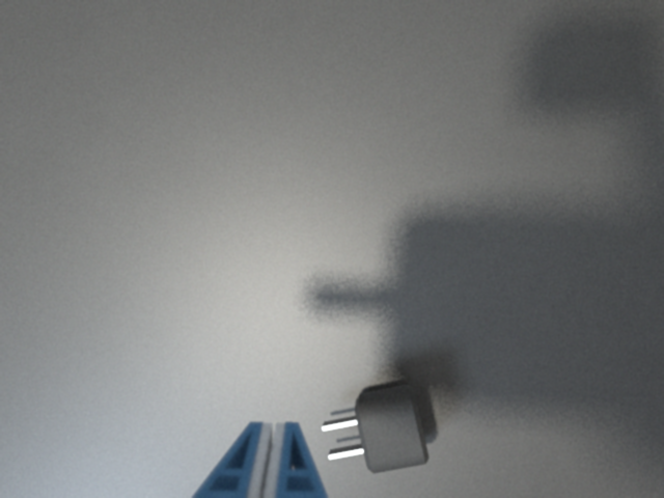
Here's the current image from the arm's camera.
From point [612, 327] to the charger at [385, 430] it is 4.3 inches.
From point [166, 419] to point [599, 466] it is 7.9 inches.
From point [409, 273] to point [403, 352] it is 1.4 inches.
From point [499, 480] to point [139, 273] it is 7.6 inches.
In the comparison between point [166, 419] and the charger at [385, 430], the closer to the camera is the charger at [385, 430].
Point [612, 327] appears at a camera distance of 8.4 inches.
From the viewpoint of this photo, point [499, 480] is 8.6 inches away.
